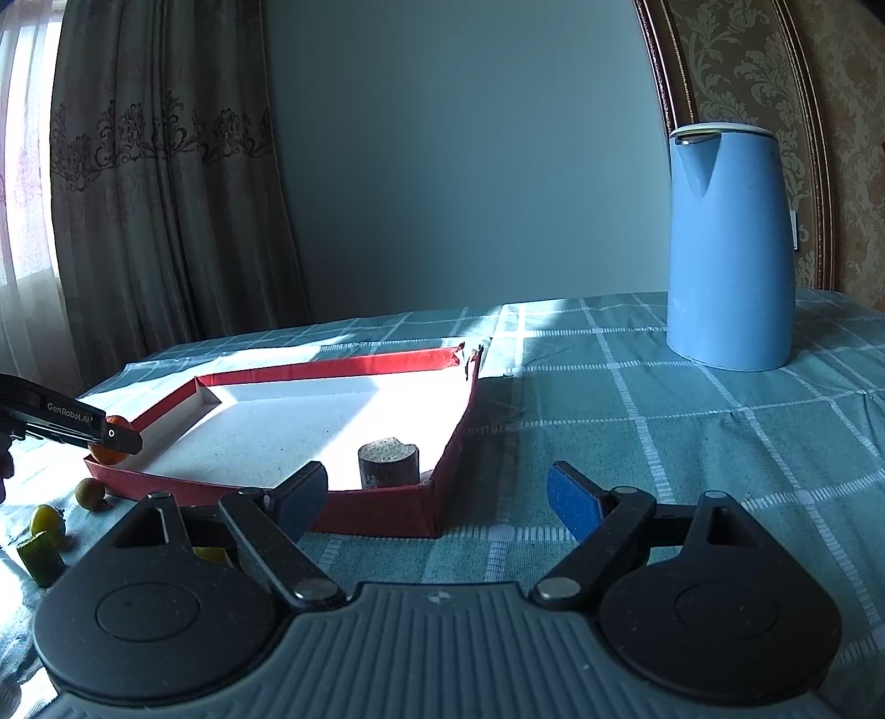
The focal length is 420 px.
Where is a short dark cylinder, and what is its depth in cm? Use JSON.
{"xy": [389, 464], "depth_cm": 21.5}
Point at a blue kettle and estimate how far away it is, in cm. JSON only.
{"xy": [730, 249], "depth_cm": 28.7}
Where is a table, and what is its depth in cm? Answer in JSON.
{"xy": [691, 420], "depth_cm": 25.0}
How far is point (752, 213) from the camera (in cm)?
26.4
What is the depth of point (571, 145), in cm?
91.0
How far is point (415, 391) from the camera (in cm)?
36.3
